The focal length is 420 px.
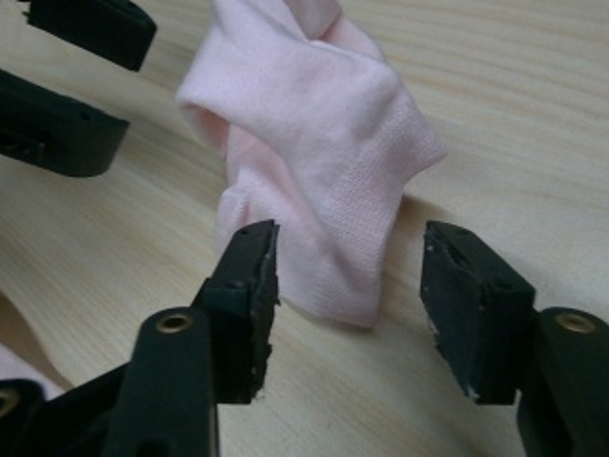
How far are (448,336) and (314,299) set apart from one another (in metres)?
0.05

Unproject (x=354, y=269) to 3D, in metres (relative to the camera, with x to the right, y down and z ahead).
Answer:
(0.014, 0.011, 0.115)

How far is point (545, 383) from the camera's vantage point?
64 mm

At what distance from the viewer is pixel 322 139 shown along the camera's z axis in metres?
0.11

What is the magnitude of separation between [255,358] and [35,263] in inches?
5.86

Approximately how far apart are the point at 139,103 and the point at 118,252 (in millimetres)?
78

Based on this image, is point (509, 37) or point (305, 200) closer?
point (305, 200)

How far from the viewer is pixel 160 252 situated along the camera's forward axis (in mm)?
161

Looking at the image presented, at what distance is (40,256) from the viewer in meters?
0.18

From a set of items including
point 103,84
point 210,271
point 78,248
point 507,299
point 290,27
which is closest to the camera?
point 507,299

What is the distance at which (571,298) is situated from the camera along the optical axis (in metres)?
0.11

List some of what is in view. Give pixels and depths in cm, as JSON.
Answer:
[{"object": "bunched sock", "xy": [313, 143], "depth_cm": 11.1}]

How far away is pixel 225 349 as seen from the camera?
7.3cm

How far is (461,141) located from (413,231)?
3.7 centimetres

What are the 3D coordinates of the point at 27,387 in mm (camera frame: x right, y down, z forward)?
(-39, 22, 58)

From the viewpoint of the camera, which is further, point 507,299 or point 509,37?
point 509,37

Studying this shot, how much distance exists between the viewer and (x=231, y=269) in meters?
0.08

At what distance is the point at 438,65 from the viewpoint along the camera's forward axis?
15.8 cm
